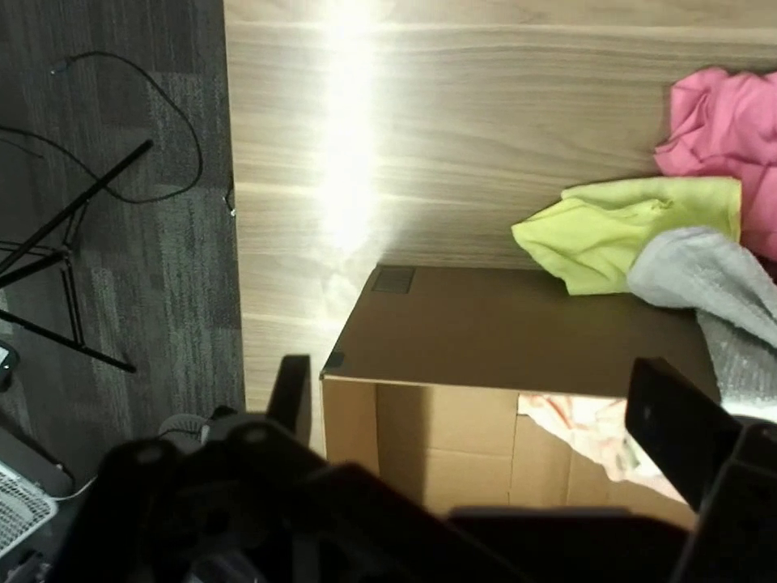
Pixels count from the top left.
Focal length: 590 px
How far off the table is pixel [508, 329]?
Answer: 15.7 cm
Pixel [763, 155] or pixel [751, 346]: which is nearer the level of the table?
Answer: pixel [763, 155]
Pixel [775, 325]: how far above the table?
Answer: 20.6 cm
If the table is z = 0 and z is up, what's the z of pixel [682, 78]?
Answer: 0.0 cm
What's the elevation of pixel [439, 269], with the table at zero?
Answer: 0.0 cm
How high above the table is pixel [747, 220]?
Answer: 4.9 cm
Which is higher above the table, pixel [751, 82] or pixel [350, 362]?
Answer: pixel [350, 362]
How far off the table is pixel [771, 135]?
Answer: 2.5 cm
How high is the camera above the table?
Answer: 65.0 cm
